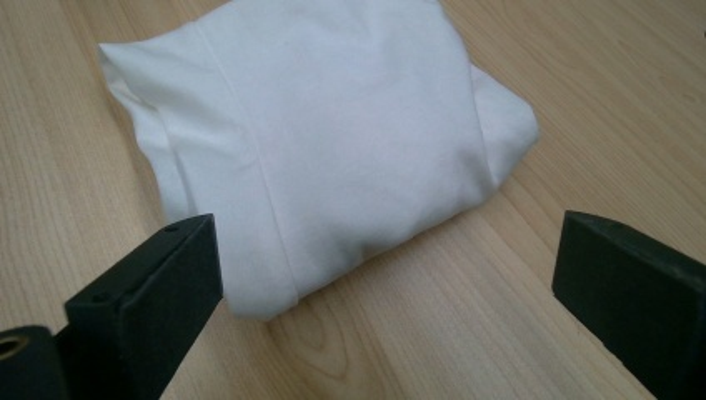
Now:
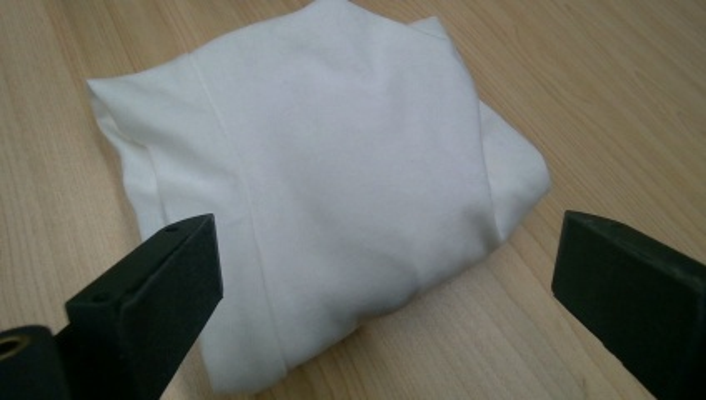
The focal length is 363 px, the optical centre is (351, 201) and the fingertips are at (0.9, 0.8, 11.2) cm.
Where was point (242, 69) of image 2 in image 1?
[245, 32]
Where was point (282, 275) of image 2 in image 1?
[290, 209]
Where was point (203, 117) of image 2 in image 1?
[210, 76]
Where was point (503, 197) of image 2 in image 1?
[495, 142]
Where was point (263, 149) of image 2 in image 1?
[268, 102]
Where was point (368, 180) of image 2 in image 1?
[368, 126]
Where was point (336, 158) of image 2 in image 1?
[337, 108]
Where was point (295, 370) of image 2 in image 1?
[305, 302]
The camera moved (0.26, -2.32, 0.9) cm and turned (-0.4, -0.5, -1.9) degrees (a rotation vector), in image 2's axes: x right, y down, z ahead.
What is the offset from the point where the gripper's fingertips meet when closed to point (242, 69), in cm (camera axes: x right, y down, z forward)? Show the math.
Match in image 1: (245, 32)
Lens distortion: small
Without the rotation = (245, 32) rotated by (0.4, 0.5, 1.9) degrees = (254, 26)
Parallax in y = 26 − 69 = -43 px
Pixels from centre = 26 − 201 = -175 px
Depth = (focal length × move down − pixels from centre × move ahead) / parallax = (363 × (-2.32) − (-175) × 0.9) / (-43) = (-842.16 − (-157.5)) / (-43) = -684.66 / (-43) = 15.9 cm
Right of the camera = (x − centre x) × depth / focal length = (242 − 351) × 15.9 / 363 = -4.8 cm
Down from the camera = (y − centre y) × depth / focal length = (69 − 201) × 15.9 / 363 = -5.8 cm
From the fingertips = (right, down, depth) − fingertips = (-4.8, -5.8, 15.9) − (0.9, 0.8, 11.2) = (-5.7, -6.6, 4.7) cm
Between the fingers? no
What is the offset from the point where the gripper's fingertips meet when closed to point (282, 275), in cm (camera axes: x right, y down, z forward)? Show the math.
Match in image 1: (290, 209)
Lens distortion: small
Without the rotation = (290, 209) rotated by (0.4, 0.5, 1.9) degrees = (293, 204)
Parallax in y = 204 − 275 = -71 px
Pixels from centre = 204 − 201 = 3 px
Depth = (focal length × move down − pixels from centre × move ahead) / parallax = (363 × (-2.32) − 3 × 0.9) / (-71) = (-842.16 − 2.7) / (-71) = -844.86 / (-71) = 11.9 cm
Right of the camera = (x − centre x) × depth / focal length = (282 − 351) × 11.9 / 363 = -2.3 cm
Down from the camera = (y − centre y) × depth / focal length = (275 − 201) × 11.9 / 363 = 2.4 cm
From the fingertips = (right, down, depth) − fingertips = (-2.3, 2.4, 11.9) − (0.9, 0.8, 11.2) = (-3.2, 1.6, 0.7) cm
Between the fingers? maybe
